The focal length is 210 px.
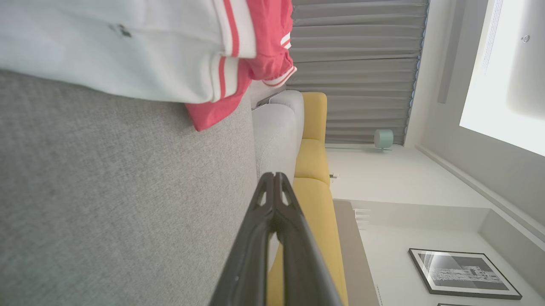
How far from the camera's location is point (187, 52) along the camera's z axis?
101mm

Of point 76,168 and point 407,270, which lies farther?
point 407,270

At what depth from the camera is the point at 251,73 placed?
0.134 metres

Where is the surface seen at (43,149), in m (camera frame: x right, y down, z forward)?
(-0.093, -0.005, 0.080)

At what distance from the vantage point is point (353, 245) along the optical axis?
149.7 centimetres

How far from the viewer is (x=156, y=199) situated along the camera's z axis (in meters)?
0.141

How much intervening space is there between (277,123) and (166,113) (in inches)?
34.75

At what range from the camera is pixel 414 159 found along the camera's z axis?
303.2 centimetres

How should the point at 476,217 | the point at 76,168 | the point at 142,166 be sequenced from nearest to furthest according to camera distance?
1. the point at 76,168
2. the point at 142,166
3. the point at 476,217

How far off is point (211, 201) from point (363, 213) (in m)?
2.112

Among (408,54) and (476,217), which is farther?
(408,54)

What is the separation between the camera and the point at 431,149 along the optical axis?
10.799ft

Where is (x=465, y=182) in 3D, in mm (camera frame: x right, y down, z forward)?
(2221, 227, 2313)

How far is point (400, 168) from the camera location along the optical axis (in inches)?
108.02

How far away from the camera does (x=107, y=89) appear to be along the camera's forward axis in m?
0.097

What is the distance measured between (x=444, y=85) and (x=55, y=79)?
4.115m

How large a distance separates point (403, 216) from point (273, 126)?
5.974ft

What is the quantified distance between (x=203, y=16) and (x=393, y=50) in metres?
3.975

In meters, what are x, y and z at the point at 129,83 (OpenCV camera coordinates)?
(-0.070, -0.039, 0.100)

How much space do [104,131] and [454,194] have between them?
2.818 metres

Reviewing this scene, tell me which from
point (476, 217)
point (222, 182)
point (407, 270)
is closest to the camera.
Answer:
point (222, 182)

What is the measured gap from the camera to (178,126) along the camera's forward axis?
0.160 m

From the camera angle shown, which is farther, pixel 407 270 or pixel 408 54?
pixel 408 54
